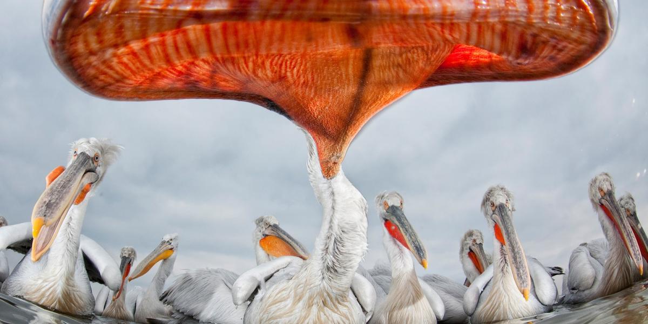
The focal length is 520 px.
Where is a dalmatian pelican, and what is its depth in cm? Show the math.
Location: (120, 296)
Edges: (110, 317), (129, 246)
Size in pixels = sqrt((129 - 110)**2 + (317 - 246)**2) = 73 px
Actual size ~ 62.0 cm
Depth = focal length * actual size / size in pixels = 520 * 62.0 / 73 = 441.6 cm
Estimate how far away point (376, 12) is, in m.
1.772
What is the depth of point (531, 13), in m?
1.874
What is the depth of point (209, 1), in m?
1.717
